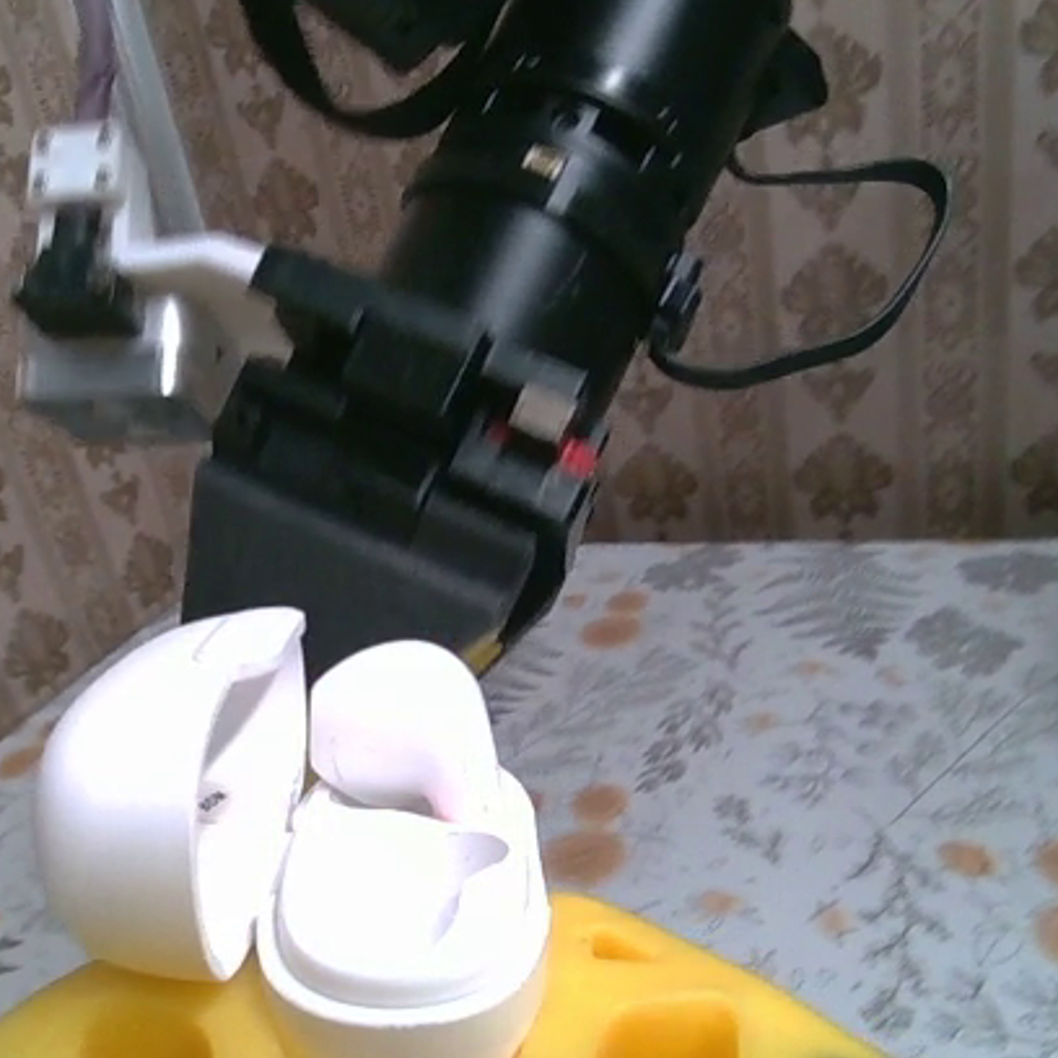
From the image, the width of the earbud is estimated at 15 mm.
